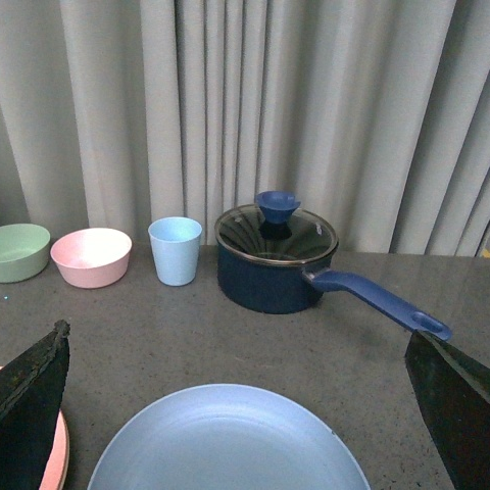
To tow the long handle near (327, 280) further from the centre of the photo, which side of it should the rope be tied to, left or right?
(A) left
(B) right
B

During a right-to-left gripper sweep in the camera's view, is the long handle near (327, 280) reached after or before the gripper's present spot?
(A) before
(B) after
A

